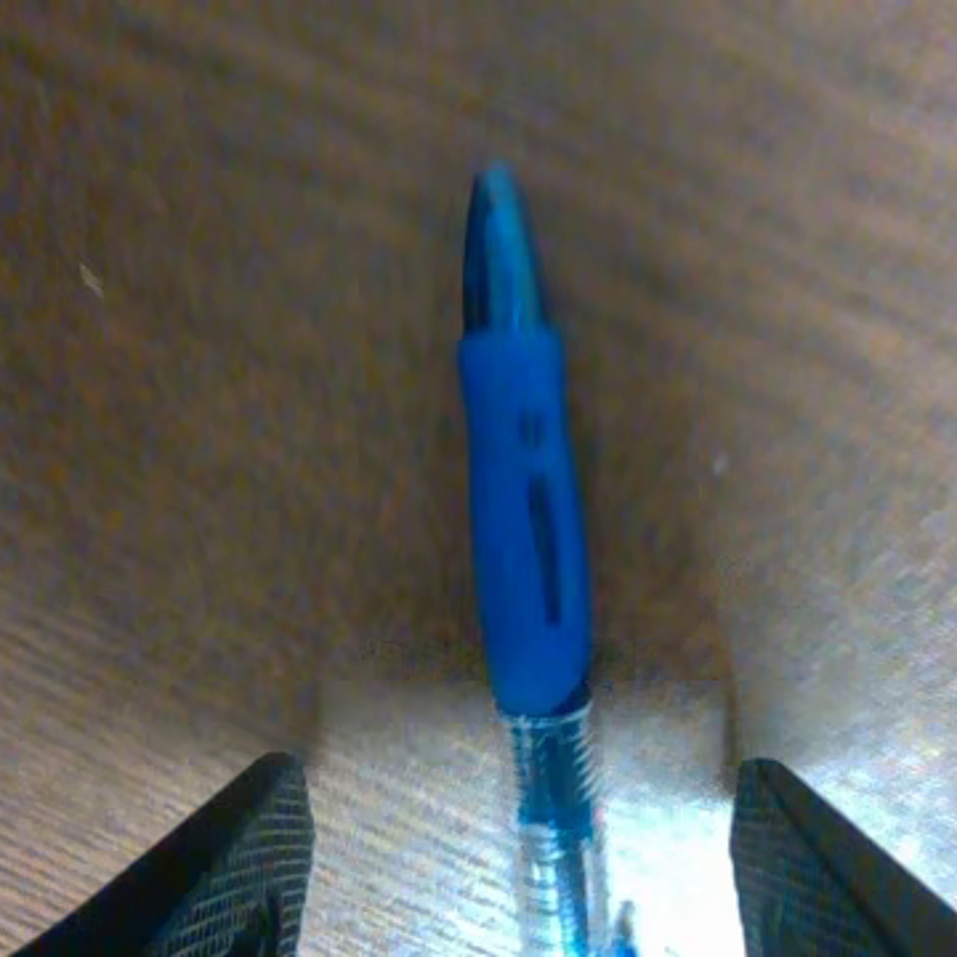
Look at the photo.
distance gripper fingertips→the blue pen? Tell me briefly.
Distance is 32 mm.
